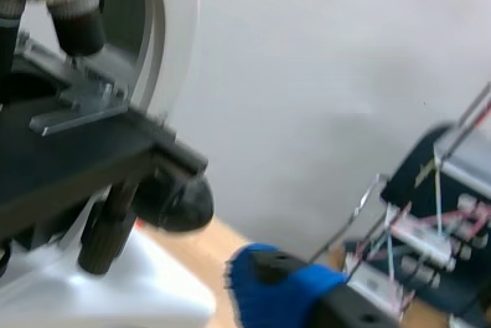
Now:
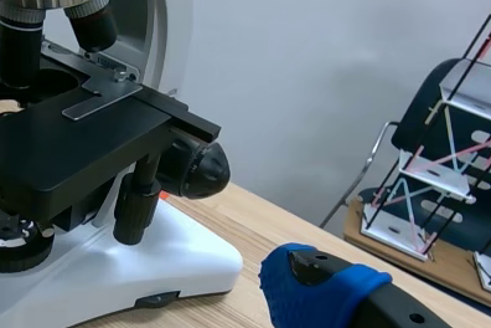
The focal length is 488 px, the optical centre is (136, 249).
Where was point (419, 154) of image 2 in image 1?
[407, 211]
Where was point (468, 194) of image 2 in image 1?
[449, 257]
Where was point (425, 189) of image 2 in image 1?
[408, 249]
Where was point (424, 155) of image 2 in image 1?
[411, 212]
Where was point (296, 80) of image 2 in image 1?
[294, 122]
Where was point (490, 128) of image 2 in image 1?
[477, 195]
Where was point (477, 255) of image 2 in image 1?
[453, 320]
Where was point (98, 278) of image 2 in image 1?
[55, 307]
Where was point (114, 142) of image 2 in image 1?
[85, 163]
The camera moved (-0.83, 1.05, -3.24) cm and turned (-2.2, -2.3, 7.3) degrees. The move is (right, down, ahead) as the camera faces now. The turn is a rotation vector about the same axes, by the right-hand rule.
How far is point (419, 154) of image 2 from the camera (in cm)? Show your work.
In image 1: (407, 211)
Lens distortion: small
Corrected for the turn = (407, 211) rotated by (2.2, 2.3, -7.3) degrees = (426, 155)
Shift in x = 426 - 419 = 7 px, too small to triangulate
Depth by eye ≈ 111.2 cm
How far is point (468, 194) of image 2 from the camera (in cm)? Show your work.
In image 1: (449, 257)
Lens distortion: too large to triangulate
Depth by eye ≈ 106.2 cm
